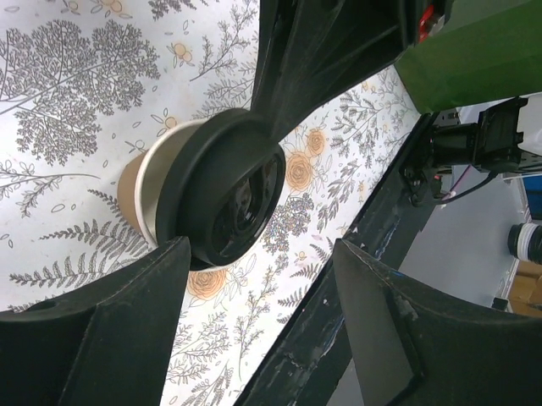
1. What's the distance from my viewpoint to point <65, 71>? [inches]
8.7
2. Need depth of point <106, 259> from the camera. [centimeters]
24.3
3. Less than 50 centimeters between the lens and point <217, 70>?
Yes
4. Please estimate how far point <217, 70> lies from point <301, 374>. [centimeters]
33.4
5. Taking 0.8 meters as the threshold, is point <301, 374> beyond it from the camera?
No
